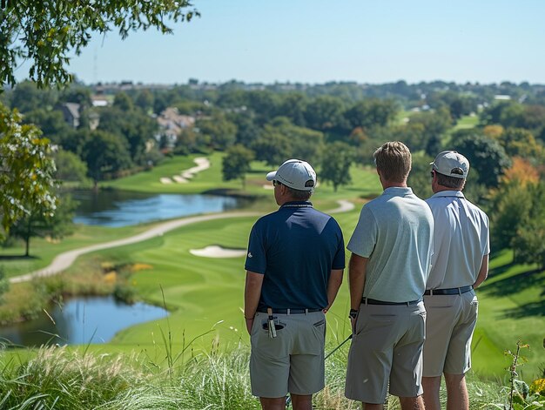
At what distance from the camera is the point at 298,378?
437 cm

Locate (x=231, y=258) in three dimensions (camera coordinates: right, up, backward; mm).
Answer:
(-2223, -2855, -41625)

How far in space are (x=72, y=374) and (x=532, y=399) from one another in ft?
9.30

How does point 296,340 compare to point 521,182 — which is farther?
point 521,182

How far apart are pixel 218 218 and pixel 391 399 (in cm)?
5518

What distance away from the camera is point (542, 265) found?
38.0 meters

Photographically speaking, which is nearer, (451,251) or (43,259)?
(451,251)

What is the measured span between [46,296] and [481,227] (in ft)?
91.4

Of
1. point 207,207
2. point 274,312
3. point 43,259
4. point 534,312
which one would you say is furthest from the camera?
point 207,207

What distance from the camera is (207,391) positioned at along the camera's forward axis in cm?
494

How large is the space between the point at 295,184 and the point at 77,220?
58.9 m

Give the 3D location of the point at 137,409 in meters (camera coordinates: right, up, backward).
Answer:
(-0.79, -1.20, -4.53)

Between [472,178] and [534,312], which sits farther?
[472,178]

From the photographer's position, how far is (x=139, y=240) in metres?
49.7

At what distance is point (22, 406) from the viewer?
4438 millimetres

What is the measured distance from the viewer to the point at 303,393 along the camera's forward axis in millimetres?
4359

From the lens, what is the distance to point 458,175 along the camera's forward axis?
15.8ft

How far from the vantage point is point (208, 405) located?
15.4 feet

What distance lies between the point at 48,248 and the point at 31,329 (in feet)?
69.0

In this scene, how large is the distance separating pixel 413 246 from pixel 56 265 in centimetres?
3746

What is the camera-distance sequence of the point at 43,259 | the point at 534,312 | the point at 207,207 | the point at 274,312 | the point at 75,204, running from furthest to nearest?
the point at 207,207 → the point at 75,204 → the point at 43,259 → the point at 534,312 → the point at 274,312

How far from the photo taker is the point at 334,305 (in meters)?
22.4

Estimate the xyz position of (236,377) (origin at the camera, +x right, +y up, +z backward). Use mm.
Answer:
(-240, -1145, -5145)
